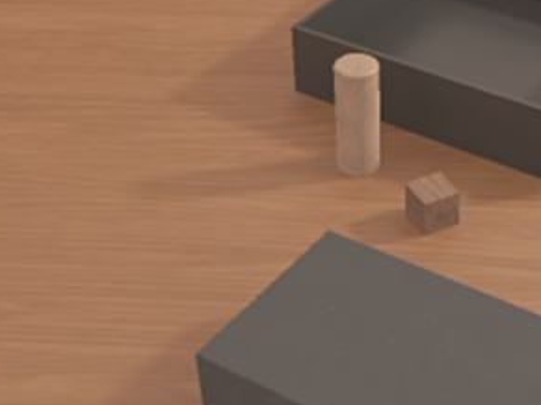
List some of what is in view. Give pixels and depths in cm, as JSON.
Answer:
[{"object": "cube", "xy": [432, 203], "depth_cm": 83.9}, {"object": "cylinder", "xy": [357, 114], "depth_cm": 88.0}, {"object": "bin", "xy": [488, 38], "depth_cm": 105.7}]

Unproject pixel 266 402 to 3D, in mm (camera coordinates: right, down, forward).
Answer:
(-2, 111, 679)

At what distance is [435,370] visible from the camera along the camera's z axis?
2.205 feet

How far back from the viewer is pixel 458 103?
0.910m

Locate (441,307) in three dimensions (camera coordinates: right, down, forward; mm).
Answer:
(100, 61, 713)

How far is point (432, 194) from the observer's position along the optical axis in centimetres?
84.5

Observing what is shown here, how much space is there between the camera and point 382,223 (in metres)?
0.868

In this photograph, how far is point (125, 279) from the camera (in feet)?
2.749

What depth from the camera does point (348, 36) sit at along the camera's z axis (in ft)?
3.425

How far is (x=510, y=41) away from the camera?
1.050 m

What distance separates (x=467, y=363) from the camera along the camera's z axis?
67.5 cm
